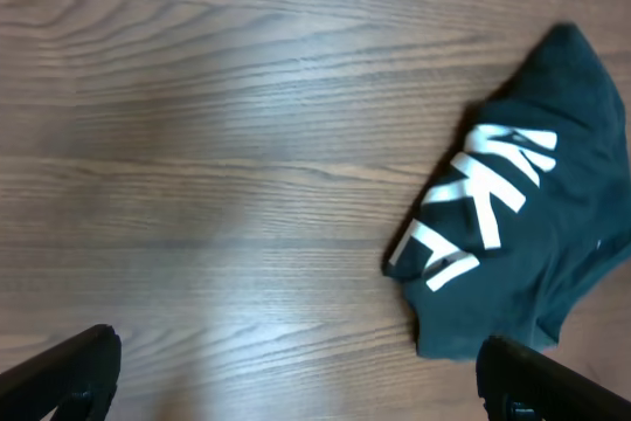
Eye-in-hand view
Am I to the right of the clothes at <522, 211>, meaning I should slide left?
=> no
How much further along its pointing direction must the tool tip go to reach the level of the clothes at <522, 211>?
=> ~220 mm
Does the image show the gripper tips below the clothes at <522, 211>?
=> yes
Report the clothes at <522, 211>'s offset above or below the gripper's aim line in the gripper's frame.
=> down by 69 mm
